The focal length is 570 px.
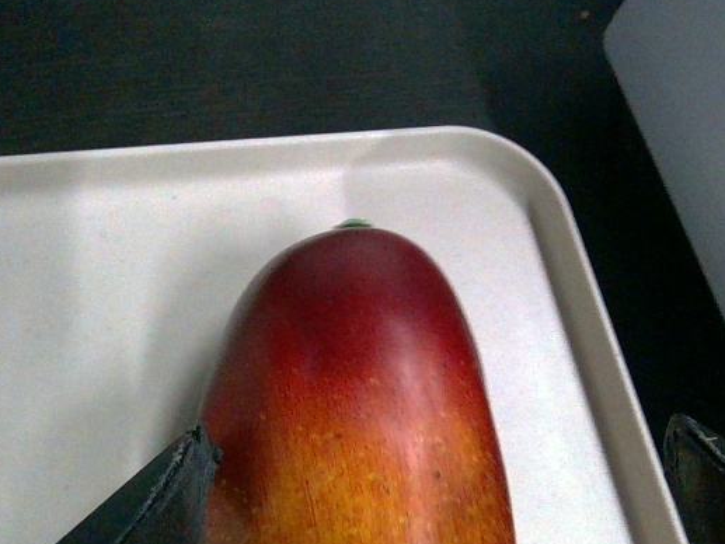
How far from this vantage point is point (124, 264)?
16.5cm

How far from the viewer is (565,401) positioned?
15.4cm

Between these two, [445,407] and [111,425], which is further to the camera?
[111,425]

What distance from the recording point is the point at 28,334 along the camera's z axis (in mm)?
154

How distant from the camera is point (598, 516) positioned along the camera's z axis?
140mm

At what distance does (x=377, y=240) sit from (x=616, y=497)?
0.10m

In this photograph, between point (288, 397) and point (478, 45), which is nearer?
point (288, 397)

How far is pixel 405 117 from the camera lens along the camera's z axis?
0.20m

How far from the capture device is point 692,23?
0.15m

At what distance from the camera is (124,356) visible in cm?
15.4

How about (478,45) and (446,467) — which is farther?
(478,45)

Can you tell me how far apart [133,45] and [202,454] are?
165mm

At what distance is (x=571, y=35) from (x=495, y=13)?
0.03 m

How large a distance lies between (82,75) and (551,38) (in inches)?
6.71

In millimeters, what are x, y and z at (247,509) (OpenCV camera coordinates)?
(-20, 41, 95)

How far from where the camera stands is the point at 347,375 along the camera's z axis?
0.315 ft

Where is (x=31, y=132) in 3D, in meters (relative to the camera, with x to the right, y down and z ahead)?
(-0.104, -0.044, 0.185)
